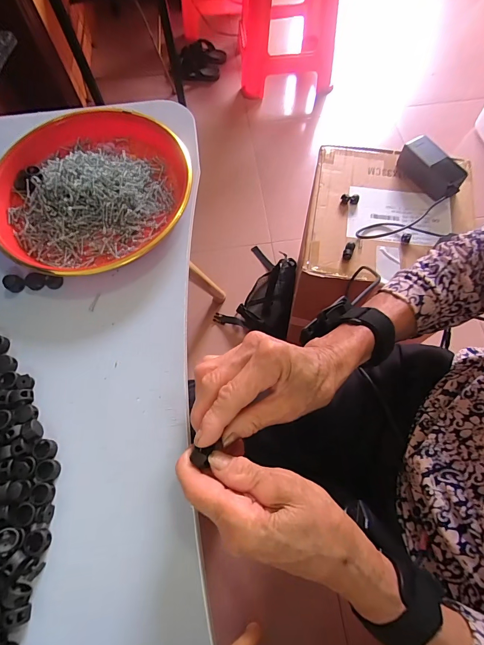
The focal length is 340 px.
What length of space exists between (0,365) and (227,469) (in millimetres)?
240

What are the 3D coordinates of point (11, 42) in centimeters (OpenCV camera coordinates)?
(-21.9, -26.6, 32.4)

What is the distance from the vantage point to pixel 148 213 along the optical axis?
373 millimetres

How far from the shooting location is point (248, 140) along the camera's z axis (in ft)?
4.70

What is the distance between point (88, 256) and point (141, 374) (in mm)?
144

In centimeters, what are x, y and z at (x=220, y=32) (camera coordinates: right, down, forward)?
(-10.7, -147.3, 173.3)

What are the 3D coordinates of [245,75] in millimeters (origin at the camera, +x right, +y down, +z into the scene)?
(17, -1138, 1570)

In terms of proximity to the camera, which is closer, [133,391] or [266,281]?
[133,391]

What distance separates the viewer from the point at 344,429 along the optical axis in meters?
0.43

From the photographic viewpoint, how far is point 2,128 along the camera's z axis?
44.5cm

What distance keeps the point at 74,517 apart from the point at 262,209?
1.17 m

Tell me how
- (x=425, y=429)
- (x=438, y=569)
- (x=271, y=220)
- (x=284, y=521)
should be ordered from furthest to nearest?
(x=271, y=220) → (x=425, y=429) → (x=438, y=569) → (x=284, y=521)

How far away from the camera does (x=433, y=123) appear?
1.54 metres

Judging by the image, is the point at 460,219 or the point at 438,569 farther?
the point at 460,219

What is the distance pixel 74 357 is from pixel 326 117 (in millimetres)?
1870

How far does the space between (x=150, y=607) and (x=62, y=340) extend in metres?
0.24

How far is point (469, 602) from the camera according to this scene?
28.5cm

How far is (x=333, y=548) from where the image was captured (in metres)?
0.21

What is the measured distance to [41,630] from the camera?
0.25 meters

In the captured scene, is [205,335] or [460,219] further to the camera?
[205,335]

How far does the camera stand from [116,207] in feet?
1.20

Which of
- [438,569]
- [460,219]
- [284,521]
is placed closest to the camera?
[284,521]

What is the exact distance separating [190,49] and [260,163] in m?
0.84
